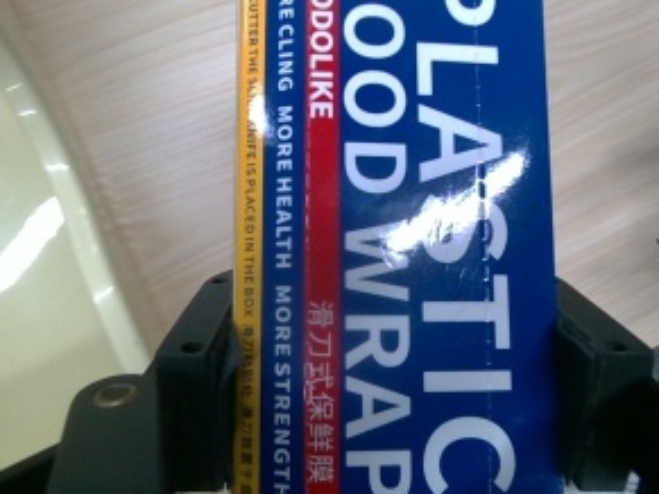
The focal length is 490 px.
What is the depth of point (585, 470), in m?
0.07
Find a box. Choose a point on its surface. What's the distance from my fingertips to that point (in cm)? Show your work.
Where the fingertips would meet: at (373, 304), depth ~ 11.4 cm
Box: at (395, 311), depth ~ 8.1 cm
Forward = object depth - fingertip depth = 8.1 - 11.4 = -3.3 cm
Right of the fingertips ~ 0.1 cm
Down from the fingertips ~ -0.1 cm
Distance = sqrt(forward**2 + right**2 + down**2) = sqrt((-3.3)**2 + 0.1**2 + (-0.1)**2) = 3.3 cm
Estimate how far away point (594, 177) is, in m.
0.40
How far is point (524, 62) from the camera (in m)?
0.09
